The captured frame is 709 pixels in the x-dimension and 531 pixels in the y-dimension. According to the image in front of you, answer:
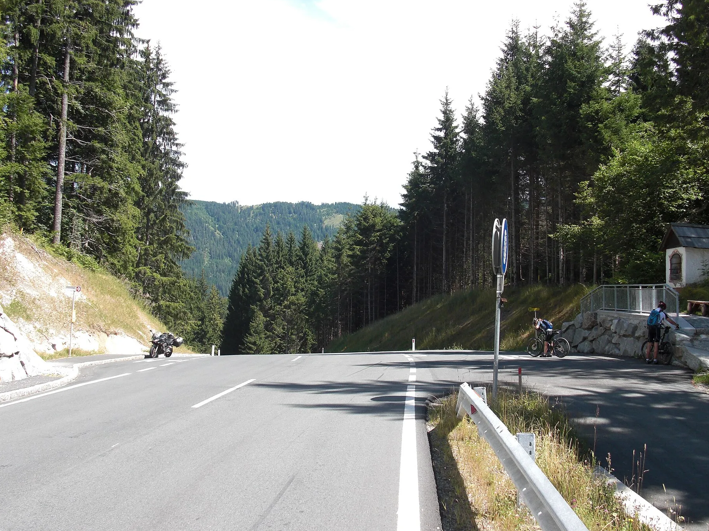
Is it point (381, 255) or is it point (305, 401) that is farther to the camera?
point (381, 255)

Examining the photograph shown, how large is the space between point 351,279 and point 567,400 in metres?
64.5

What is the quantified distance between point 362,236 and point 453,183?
18.4 m

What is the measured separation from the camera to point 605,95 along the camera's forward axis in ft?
93.6

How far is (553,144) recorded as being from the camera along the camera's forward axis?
30974 millimetres

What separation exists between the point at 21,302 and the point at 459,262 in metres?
43.3

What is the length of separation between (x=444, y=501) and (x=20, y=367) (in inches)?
454

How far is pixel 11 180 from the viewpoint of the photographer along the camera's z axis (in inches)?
1067

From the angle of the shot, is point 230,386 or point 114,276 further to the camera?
point 114,276

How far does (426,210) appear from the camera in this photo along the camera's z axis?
184ft

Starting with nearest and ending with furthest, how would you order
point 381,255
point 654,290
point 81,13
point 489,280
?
1. point 654,290
2. point 81,13
3. point 489,280
4. point 381,255

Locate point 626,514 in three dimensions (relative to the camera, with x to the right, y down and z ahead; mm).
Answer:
(2181, 1996, 4683)

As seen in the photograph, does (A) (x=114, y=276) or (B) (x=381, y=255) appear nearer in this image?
(A) (x=114, y=276)

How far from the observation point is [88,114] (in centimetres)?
3137

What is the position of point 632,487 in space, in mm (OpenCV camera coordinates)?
(2836, 2266, 5956)

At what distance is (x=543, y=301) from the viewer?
32.9 meters

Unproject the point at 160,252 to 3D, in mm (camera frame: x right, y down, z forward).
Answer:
(-13906, -915, 42005)

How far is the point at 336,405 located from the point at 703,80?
19.2 meters

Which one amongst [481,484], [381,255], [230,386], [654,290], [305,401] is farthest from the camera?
[381,255]

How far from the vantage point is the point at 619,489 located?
527cm

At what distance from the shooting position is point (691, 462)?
22.3 ft

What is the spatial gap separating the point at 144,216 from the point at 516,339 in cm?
2659

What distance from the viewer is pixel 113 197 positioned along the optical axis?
3249 cm
